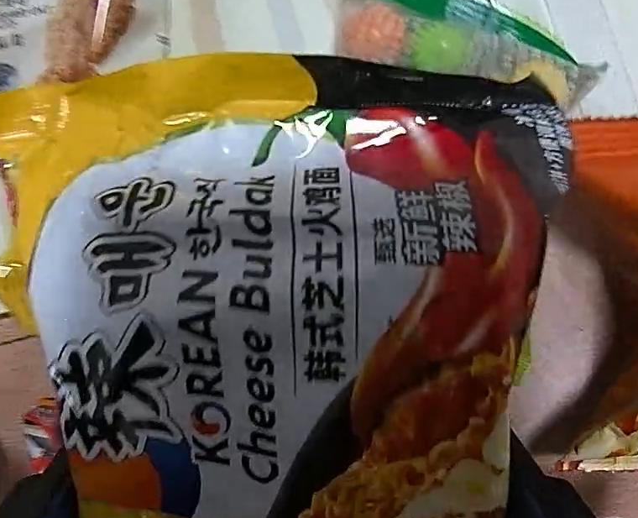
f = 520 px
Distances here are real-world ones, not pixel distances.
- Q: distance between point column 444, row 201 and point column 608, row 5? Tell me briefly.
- About 13.9cm.
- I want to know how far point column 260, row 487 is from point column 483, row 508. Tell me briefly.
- Close to 3.8cm.
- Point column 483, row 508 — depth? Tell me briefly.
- 7.7cm or so.
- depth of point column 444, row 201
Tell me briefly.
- Around 7.8cm.
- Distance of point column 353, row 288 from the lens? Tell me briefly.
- That's 7.6cm.
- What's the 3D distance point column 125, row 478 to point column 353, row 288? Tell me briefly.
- Close to 4.9cm.
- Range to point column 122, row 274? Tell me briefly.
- Around 7.6cm.
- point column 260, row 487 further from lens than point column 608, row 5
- no
